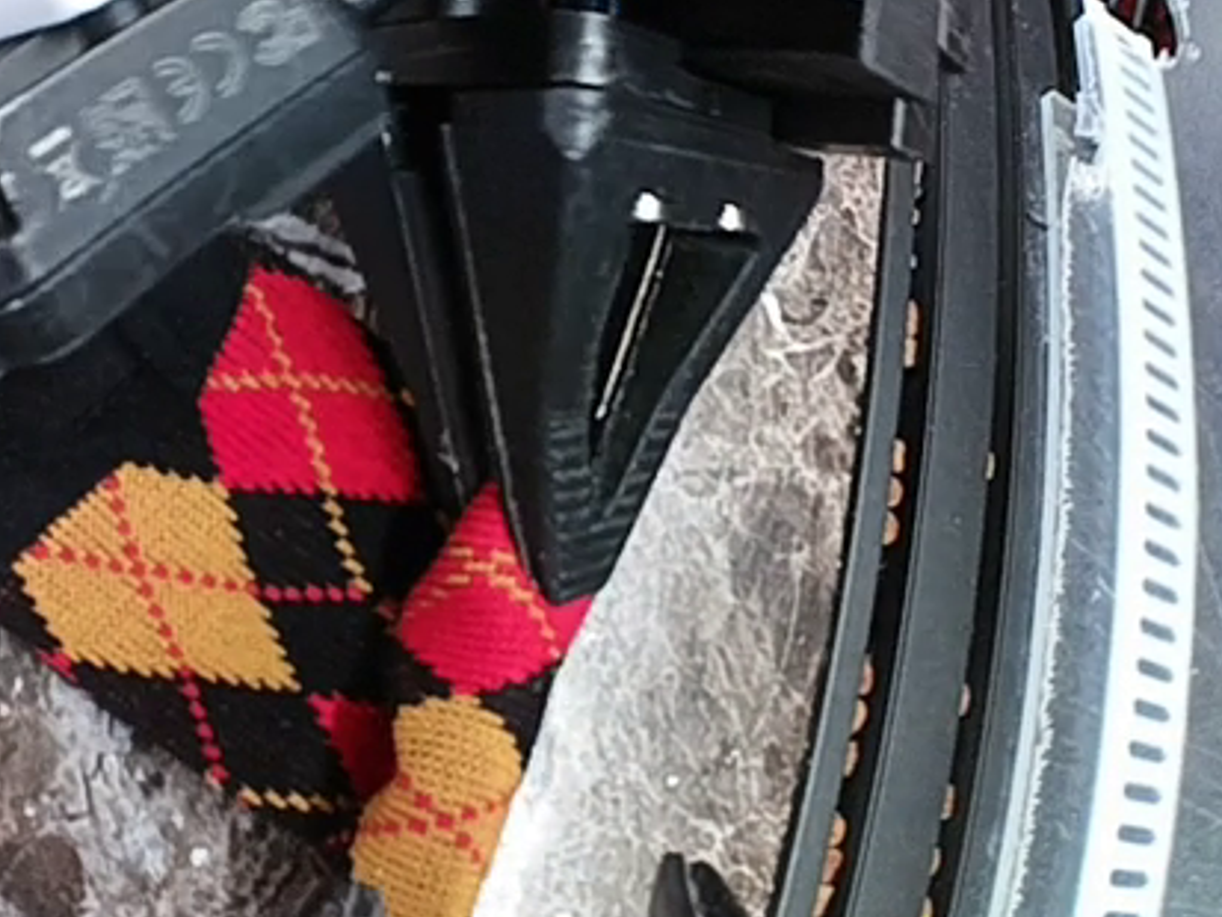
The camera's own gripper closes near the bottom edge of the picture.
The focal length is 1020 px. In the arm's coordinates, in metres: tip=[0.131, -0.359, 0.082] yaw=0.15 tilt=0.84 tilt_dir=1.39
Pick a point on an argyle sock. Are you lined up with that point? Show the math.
Argyle sock: pixel (187, 510)
Where the gripper would land if lowered straight down: (418, 863)
Gap right in the picture ≈ -0.031 m
Gap up in the picture ≈ 0.050 m
Picture right, in the arm's axes = (cos(yaw), sin(yaw)) = (cos(0.15), sin(0.15)) = (0.989, 0.149)
Picture up, in the arm's axes = (-sin(yaw), cos(yaw)) = (-0.149, 0.989)
Move = gap right × picture right + gap up × picture up = -0.031 × (0.989, 0.149) + 0.050 × (-0.149, 0.989) = (-0.038, 0.045) m
New position = tip + move = (0.131, -0.359) + (-0.038, 0.045) = (0.093, -0.314) m
Length of the move = √((-0.038)² + 0.045²) = 0.059 m
Lined up (within 0.02 m)? 0.059 ≥ 0.02, so no
